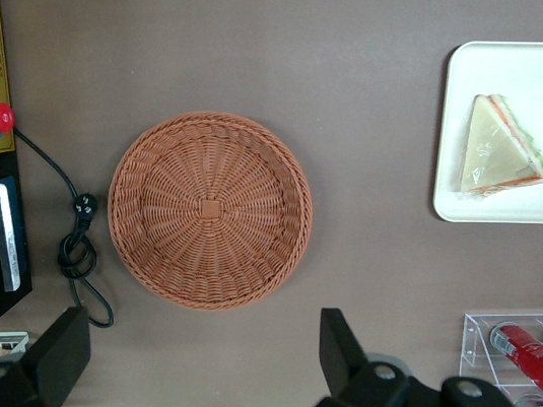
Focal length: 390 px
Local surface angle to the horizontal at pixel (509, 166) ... 86°
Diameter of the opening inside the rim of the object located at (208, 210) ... 27.3 centimetres
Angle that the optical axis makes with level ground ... 77°
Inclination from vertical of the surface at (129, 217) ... 31°
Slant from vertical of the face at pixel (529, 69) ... 89°
